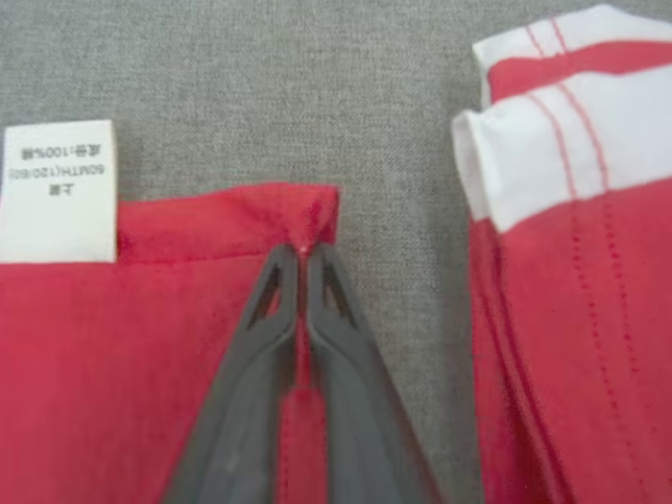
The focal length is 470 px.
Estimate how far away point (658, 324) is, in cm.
7.5
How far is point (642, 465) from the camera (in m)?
0.07
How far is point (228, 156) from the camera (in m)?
0.12
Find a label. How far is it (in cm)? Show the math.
Pixel: (56, 216)
Edges: (1, 191), (115, 191)
Size in pixels = 115 - 1 = 114 px
True size ≈ 2.6 cm
Depth = focal length * true size / size in pixels = 470 * 2.6 / 114 = 10.7 cm
